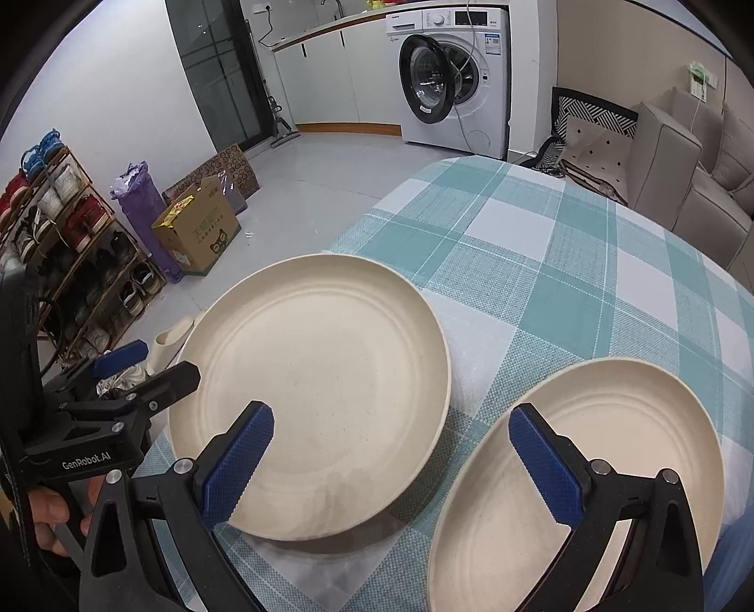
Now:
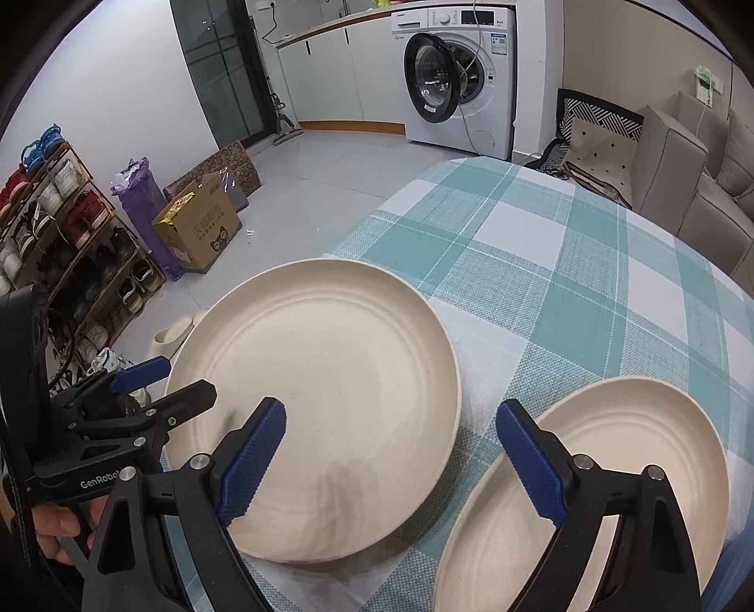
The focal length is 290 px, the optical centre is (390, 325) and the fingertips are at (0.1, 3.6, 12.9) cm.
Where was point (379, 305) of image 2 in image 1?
[373, 296]
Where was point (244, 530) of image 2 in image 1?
[243, 514]
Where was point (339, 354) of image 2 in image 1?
[335, 344]
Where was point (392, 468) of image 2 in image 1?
[385, 449]
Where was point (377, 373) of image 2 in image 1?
[372, 360]
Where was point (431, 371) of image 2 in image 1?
[424, 357]
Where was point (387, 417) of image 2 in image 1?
[381, 400]
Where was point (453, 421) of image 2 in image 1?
[443, 403]
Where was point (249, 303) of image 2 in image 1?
[247, 301]
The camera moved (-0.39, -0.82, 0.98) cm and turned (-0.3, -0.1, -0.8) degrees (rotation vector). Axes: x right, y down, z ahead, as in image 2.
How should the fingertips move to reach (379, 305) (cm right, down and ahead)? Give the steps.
Same point in image 1: (373, 296)
Lens distortion: small
With the camera's turn undone = (373, 296) rotated by (0.3, 0.1, 0.8) degrees = (374, 294)
Shift in y = 294 - 305 = -11 px
Pixels from centre = 294 - 325 = -31 px
Depth = (focal length * move down - pixels from centre * move ahead) / shift = (290 * (-0.82) - (-31) * 0.98) / (-11) = (-237.8 - (-30.38)) / (-11) = -207.42 / (-11) = 18.9 cm
Right of the camera = (x - centre x) * depth / focal length = (379 - 390) * 18.9 / 290 = -0.7 cm
Down from the camera = (y - centre y) * depth / focal length = (305 - 325) * 18.9 / 290 = -1.3 cm
From the fingertips = (right, down, depth) - fingertips = (-0.7, -1.3, 18.9) - (0.1, 3.6, 12.9) = (-0.8, -4.9, 6.0) cm
Would closing now pinch that exact spot? no
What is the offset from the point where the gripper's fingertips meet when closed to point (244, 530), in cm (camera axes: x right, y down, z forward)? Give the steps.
Same point in image 1: (243, 514)
Lens distortion: too large to triangulate
Estimated depth ≈ 11.3 cm
Right of the camera ≈ -8.0 cm
Down from the camera ≈ 11.3 cm
From the fingertips = (right, down, depth) - fingertips = (-8.0, 11.3, 11.3) - (0.1, 3.6, 12.9) = (-8.1, 7.7, -1.6) cm
Would closing now pinch that exact spot? no
